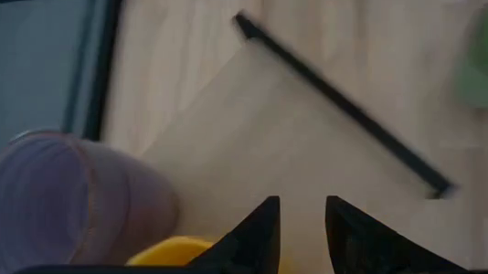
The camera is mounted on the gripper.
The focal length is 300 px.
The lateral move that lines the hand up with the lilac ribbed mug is 15.6 centimeters left.
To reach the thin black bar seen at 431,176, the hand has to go right.
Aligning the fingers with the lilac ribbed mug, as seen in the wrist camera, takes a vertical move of 4.5 centimeters down.
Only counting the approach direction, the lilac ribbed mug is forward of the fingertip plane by 7.1 centimeters.
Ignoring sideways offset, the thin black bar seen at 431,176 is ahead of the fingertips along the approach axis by 7.5 centimeters.
